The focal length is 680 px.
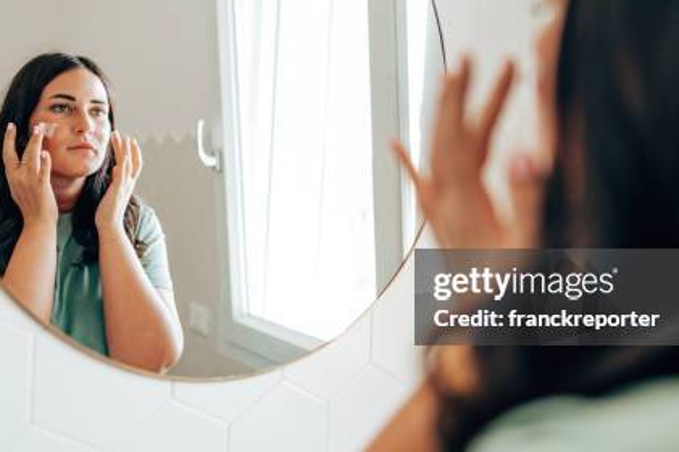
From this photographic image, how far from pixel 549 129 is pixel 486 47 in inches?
11.9

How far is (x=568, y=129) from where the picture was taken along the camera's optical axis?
78 cm

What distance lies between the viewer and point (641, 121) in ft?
2.30

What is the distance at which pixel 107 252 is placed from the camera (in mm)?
697

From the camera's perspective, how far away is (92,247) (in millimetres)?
686

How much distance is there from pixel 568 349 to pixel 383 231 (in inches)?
13.2

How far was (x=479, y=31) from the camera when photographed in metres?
1.06

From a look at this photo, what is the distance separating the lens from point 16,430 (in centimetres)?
67

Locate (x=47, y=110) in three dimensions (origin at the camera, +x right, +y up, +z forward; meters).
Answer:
(-0.28, 0.11, 0.64)

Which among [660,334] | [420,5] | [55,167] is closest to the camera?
[55,167]

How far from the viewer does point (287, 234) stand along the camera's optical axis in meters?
0.85

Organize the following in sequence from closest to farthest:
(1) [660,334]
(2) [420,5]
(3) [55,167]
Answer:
1. (3) [55,167]
2. (1) [660,334]
3. (2) [420,5]

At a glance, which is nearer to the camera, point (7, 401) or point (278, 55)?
point (7, 401)

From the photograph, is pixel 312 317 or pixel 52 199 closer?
pixel 52 199

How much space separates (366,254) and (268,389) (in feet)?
0.72

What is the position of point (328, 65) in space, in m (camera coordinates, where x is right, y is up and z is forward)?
(-0.01, 0.21, 0.87)

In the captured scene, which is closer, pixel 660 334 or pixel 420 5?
pixel 660 334

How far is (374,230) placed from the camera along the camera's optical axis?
92 centimetres

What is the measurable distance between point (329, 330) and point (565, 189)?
35 cm

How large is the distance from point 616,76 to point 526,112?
1.35 ft

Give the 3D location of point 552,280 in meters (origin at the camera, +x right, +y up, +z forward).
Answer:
(0.32, -0.08, 1.03)

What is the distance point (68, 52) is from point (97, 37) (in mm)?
33

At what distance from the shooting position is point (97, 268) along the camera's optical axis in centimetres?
69
